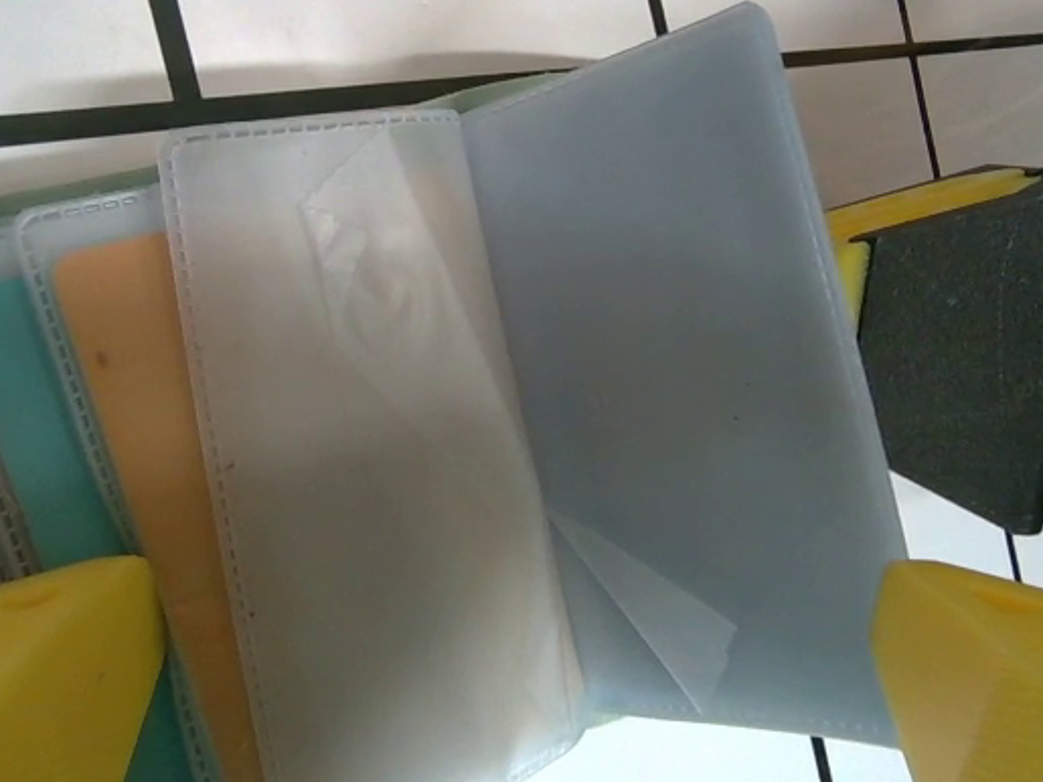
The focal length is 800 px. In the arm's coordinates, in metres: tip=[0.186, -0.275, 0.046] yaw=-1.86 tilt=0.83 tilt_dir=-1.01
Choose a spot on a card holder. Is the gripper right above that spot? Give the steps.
Card holder: pixel (410, 653)
Where the gripper would land: (443, 571)
Error right in the image ≈ -0.004 m
Error up in the image ≈ -0.011 m
Image right, in the arm's axes = (cos(yaw), sin(yaw)) = (cos(-1.86), sin(-1.86)) = (-0.285, -0.958)
Image up, in the arm's axes = (-sin(yaw), cos(yaw)) = (0.958, -0.285)
Move = error right × image right + error up × image up = -0.004 × (-0.285, -0.958) + (-0.011) × (0.958, -0.285) = (-0.009, 0.007) m
Goal = tip + move = (0.186, -0.275) + (-0.009, 0.007) = (0.177, -0.268) m
Length of the move = √((-0.009)² + 0.007²) = 0.011 m
Lined up (within 0.02 m)? 0.011 < 0.02, so yes
